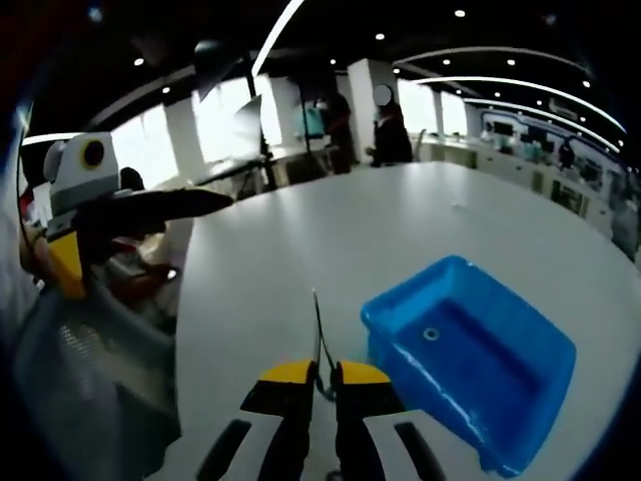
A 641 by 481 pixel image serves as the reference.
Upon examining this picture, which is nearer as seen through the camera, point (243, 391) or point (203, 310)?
point (243, 391)

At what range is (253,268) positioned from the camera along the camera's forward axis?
309mm

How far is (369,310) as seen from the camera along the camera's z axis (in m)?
0.146

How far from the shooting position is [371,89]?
8.480ft

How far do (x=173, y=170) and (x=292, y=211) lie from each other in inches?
155.38

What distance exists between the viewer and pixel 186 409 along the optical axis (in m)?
0.127

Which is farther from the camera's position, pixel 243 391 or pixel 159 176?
pixel 159 176

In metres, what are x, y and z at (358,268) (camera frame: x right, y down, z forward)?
(0.047, 0.015, 0.278)

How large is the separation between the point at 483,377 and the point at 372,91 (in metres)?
3.772

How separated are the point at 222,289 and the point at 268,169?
690 millimetres

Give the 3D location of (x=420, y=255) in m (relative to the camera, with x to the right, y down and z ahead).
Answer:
(0.141, -0.003, 0.284)

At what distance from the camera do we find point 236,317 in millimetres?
227

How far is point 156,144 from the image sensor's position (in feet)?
8.470

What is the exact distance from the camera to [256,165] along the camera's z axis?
25.69 inches

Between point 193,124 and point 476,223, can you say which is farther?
point 193,124

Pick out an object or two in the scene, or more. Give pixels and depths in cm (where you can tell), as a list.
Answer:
- tweezers [317, 332]
- container [501, 402]
- single washer [431, 334]: 17.3 cm

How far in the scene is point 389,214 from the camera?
40.7 centimetres

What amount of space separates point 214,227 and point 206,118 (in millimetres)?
3774
